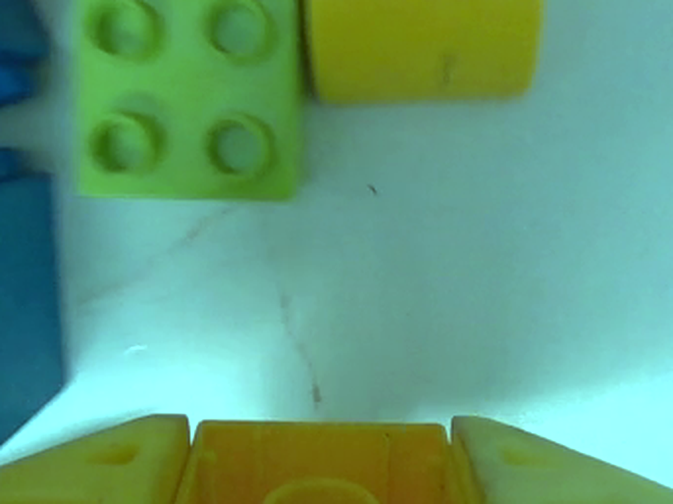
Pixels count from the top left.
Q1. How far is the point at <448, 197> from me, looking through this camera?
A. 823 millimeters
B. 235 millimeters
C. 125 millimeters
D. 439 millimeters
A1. C.

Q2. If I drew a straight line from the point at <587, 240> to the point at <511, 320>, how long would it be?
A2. 18 millimeters

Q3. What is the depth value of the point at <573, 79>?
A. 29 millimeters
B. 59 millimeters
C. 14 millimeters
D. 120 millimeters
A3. D.

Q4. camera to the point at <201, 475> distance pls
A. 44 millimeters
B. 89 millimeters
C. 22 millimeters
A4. B.

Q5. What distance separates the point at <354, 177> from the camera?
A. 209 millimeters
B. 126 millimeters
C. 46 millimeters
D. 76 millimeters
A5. B.

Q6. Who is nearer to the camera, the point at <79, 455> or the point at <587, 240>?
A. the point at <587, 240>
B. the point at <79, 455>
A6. B.

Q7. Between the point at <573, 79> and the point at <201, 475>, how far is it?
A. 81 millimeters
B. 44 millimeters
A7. A.

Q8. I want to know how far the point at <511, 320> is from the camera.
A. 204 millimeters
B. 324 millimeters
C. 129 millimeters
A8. C.

